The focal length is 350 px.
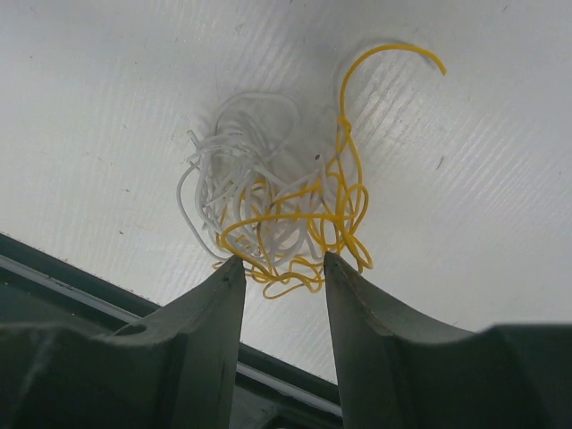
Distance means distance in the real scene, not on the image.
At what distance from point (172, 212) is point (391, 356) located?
16.3 centimetres

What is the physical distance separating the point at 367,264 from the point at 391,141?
71mm

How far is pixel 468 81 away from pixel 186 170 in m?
0.143

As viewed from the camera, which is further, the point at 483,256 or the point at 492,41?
the point at 483,256

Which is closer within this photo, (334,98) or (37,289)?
(334,98)

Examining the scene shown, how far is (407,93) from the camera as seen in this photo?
159 mm

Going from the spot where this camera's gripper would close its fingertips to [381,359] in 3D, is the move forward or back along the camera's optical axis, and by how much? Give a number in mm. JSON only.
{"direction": "back", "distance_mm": 85}

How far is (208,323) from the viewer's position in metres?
0.083

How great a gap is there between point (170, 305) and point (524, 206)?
179 mm

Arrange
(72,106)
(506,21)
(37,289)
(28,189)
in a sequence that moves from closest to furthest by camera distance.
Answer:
(506,21) → (72,106) → (28,189) → (37,289)

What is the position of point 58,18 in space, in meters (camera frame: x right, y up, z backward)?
(-0.103, 0.091, -0.156)

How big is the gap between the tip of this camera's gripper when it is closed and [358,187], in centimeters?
6.1

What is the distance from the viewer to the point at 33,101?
174 mm

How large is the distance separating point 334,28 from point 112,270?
187mm

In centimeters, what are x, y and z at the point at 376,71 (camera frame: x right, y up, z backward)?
(4.0, 6.6, -15.6)

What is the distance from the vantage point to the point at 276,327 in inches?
8.99

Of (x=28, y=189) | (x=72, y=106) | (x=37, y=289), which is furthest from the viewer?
(x=37, y=289)

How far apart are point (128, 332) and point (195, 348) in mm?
15

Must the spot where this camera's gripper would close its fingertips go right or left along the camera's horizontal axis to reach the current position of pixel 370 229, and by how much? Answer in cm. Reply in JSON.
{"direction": "right", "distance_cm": 4.7}

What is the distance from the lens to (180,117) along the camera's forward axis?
17.2 cm

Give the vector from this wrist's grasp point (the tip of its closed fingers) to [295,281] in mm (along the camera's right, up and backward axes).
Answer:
(6, -20, -61)

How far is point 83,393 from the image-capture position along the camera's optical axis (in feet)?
0.128

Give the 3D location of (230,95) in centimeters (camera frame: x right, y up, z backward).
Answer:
(-2.7, 5.9, -16.6)

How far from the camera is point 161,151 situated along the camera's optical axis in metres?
0.181

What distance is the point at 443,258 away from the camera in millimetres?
196

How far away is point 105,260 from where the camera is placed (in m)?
0.216

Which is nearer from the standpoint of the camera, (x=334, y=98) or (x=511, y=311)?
(x=334, y=98)
